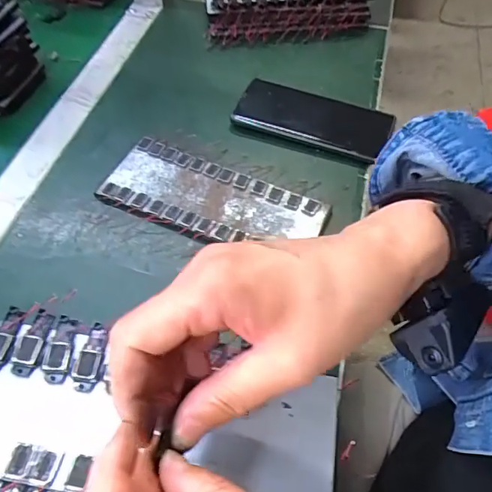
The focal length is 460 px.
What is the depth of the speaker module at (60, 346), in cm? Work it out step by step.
Opposite edges: (68, 317), (51, 384)
Real span ~ 4.0 cm
Span in the image = sqrt((68 - 51)**2 + (384 - 317)**2) = 69 px
Distance = focal length * real span / span in the image = 460 * 4.0 / 69 = 26.7 cm
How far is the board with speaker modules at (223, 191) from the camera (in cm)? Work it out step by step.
Opposite edges: (120, 161), (319, 235)
Real span ~ 19.3 cm
Span in the image = sqrt((319 - 120)**2 + (235 - 161)**2) = 212 px
Distance = focal length * real span / span in the image = 460 * 19.3 / 212 = 41.9 cm
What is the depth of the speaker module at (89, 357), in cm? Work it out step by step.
Opposite edges: (100, 323), (77, 391)
Real span ~ 4.1 cm
Span in the image = sqrt((100 - 77)**2 + (391 - 323)**2) = 72 px
Distance = focal length * real span / span in the image = 460 * 4.1 / 72 = 26.2 cm
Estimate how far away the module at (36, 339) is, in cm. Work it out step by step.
Opposite edges: (43, 309), (19, 376)
Real span ~ 4.2 cm
Span in the image = sqrt((43 - 19)**2 + (376 - 309)**2) = 71 px
Distance = focal length * real span / span in the image = 460 * 4.2 / 71 = 27.2 cm
